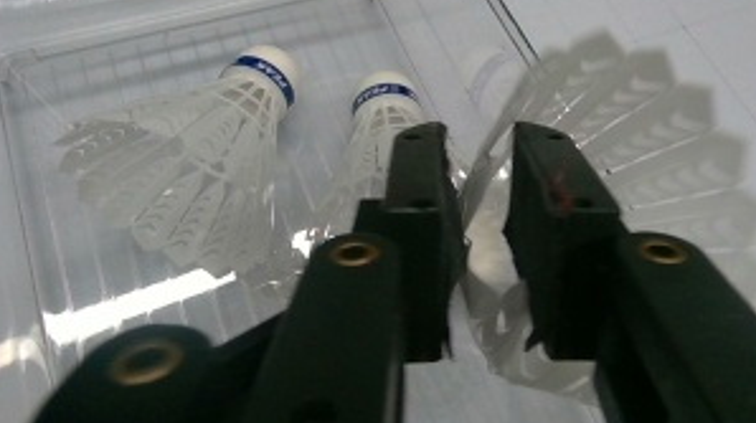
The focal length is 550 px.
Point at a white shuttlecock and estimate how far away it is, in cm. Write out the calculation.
Location: (204, 214)
Edge pixels: (170, 97), (243, 269)
Size in pixels = sqrt((243 - 170)^2 + (269 - 97)^2) = 187 px
True size: about 6.2 cm
Distance from the camera = focal length * true size / size in pixels = 550 * 6.2 / 187 = 18.2 cm
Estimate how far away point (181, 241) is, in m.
0.189
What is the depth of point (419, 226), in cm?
8.0
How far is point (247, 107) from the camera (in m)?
0.174
